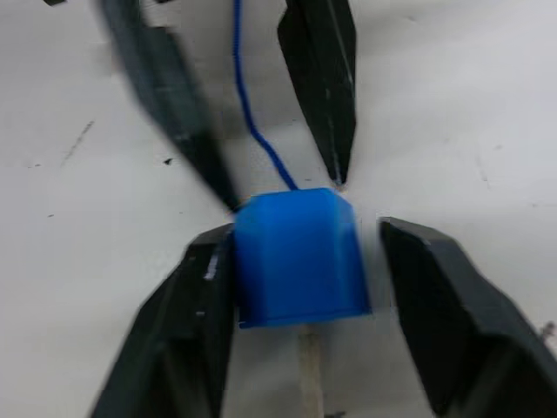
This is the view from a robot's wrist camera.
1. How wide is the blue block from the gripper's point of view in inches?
approximately 1.2 in
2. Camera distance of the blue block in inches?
approximately 3.0 in
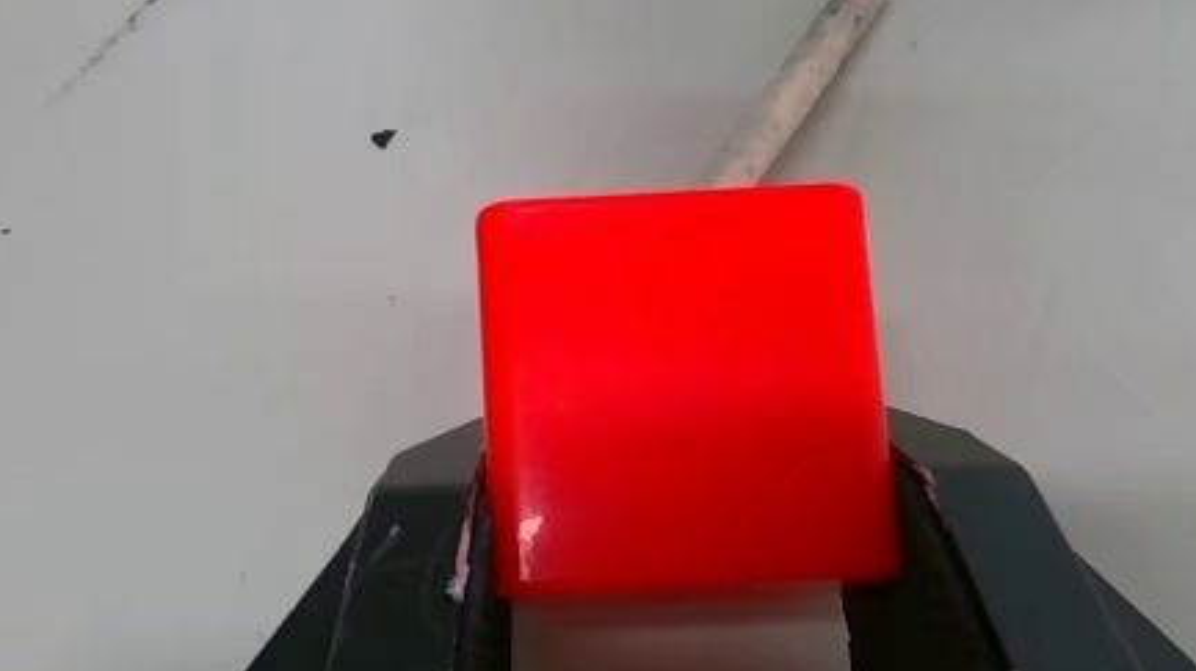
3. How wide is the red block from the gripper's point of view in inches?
approximately 1.1 in
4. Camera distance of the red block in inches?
approximately 3.1 in
